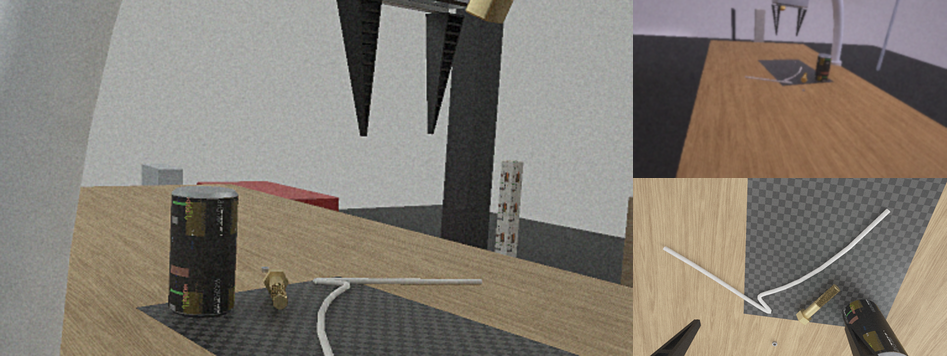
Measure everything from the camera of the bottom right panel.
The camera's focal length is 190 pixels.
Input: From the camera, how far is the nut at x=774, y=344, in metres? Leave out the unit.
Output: 0.394
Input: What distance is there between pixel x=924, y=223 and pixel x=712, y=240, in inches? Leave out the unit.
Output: 12.9
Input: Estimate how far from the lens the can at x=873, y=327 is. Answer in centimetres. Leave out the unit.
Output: 27.2
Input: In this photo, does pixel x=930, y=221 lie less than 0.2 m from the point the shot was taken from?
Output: no
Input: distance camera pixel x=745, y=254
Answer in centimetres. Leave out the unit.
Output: 31.2
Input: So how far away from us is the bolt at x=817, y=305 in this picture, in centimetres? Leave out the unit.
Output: 32.7
